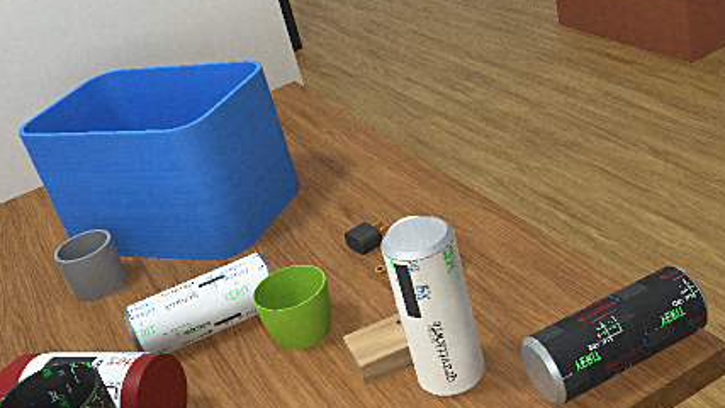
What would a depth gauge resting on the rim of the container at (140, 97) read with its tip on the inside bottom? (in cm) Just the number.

14.6

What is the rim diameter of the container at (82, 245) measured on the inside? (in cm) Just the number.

5.2

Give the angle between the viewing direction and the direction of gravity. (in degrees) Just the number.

61

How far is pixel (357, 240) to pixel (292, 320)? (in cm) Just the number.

14.4

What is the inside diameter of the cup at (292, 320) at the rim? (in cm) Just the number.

6.2

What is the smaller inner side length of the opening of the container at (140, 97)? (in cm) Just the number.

15.6

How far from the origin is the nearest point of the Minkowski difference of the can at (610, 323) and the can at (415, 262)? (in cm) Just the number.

3.4

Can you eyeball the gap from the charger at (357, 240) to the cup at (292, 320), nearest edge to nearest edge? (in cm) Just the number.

8.2

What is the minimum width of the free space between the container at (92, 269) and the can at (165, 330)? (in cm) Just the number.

11.0

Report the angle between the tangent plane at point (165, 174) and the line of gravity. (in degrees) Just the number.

0

